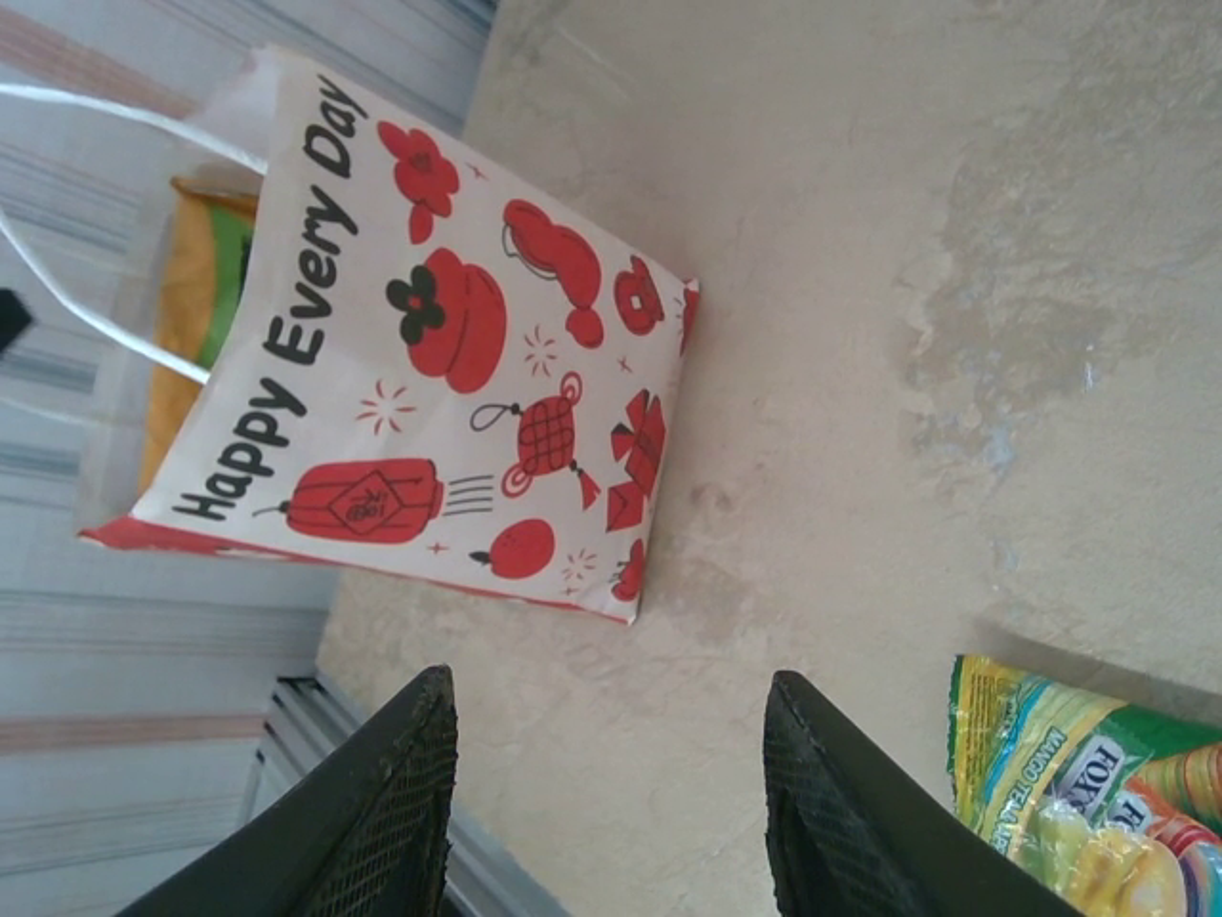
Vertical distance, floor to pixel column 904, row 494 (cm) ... 0
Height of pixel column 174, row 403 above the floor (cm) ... 23
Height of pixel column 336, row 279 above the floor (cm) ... 23
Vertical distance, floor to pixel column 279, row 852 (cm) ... 30
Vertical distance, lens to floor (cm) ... 33
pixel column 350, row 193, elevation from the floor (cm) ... 23
